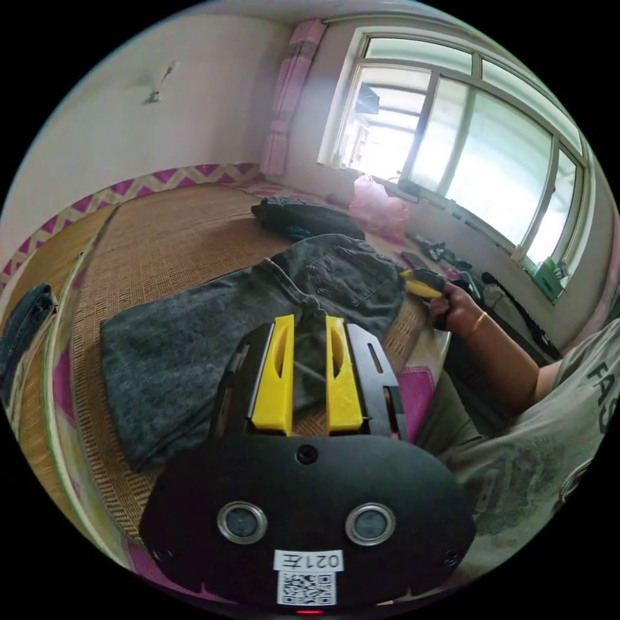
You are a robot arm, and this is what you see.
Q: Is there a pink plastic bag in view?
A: yes
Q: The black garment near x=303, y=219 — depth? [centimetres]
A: 56 centimeters
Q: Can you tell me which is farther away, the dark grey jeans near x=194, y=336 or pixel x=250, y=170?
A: pixel x=250, y=170
